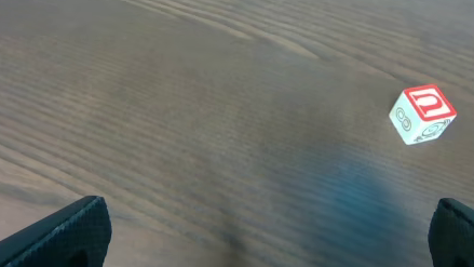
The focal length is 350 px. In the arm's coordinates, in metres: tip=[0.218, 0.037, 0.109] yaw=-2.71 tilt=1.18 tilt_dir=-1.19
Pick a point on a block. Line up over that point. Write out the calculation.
Block: at (423, 112)
Going straight down, the gripper lands: below the image
Offset right in the image ≈ 0.123 m
Offset up in the image ≈ 0.116 m
Image right, in the arm's axes = (cos(yaw), sin(yaw)) = (cos(-2.71), sin(-2.71)) = (-0.908, -0.418)
Image up, in the arm's axes = (-sin(yaw), cos(yaw)) = (0.418, -0.908)
Move = offset right × image right + offset up × image up = 0.123 × (-0.908, -0.418) + 0.116 × (0.418, -0.908) = (-0.063, -0.157) m
Target = tip + move = (0.218, 0.037) + (-0.063, -0.157) = (0.155, -0.120) m
Distance to move = √((-0.063)² + (-0.157)²) = 0.169 m
Already lined up (within 0.02 m)? 0.169 ≥ 0.02, so no
